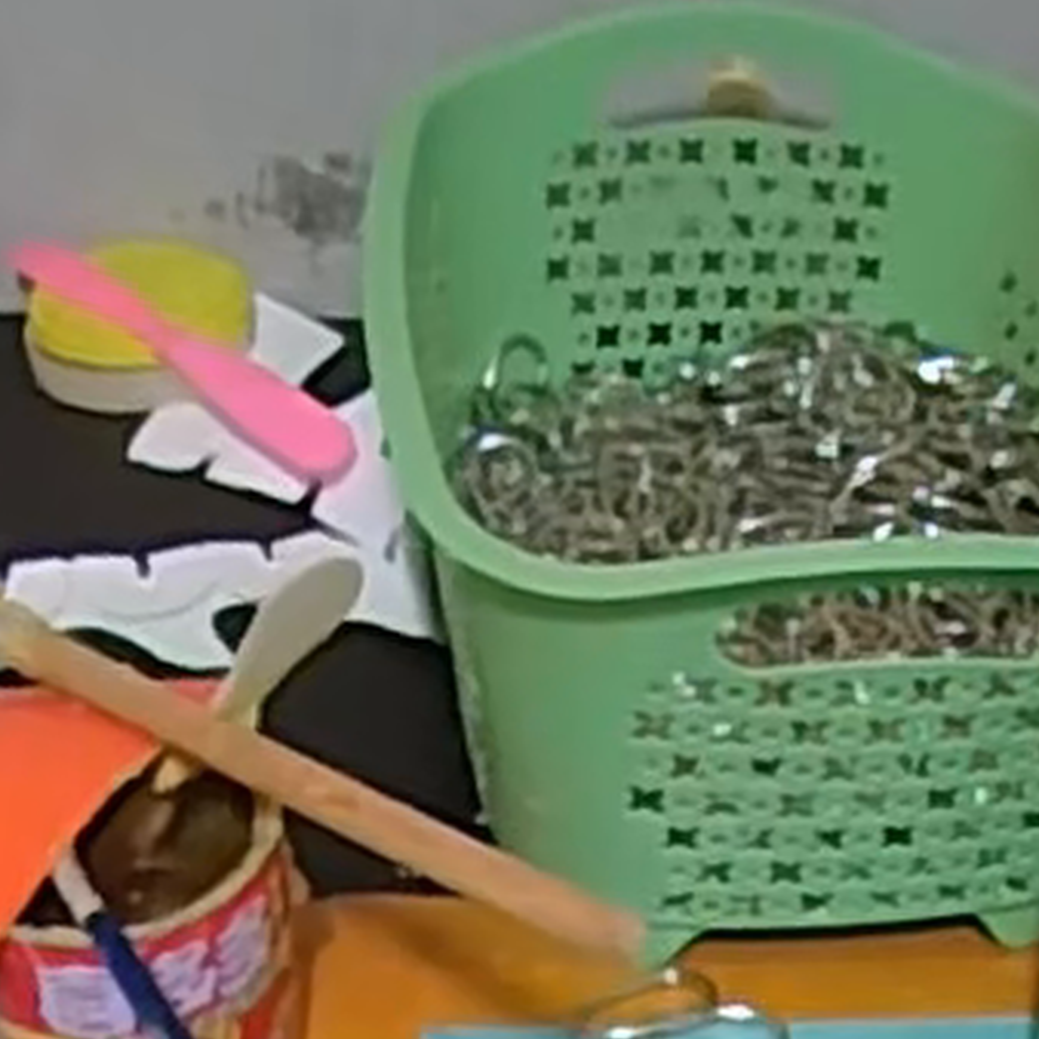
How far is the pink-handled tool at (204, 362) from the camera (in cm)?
64.4
